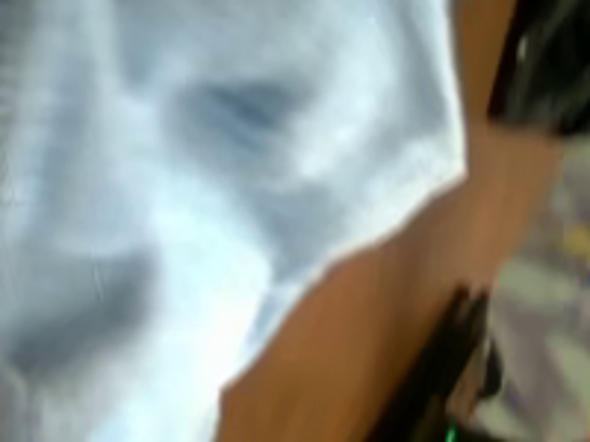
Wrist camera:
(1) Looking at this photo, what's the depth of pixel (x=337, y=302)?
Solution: roughly 15.3 in
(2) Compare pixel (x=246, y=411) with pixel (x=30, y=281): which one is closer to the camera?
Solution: pixel (x=30, y=281)
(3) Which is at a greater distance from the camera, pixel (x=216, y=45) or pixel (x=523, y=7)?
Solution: pixel (x=523, y=7)
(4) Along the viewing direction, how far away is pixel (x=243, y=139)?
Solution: roughly 5.5 in
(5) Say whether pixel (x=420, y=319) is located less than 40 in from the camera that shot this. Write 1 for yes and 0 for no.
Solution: 1
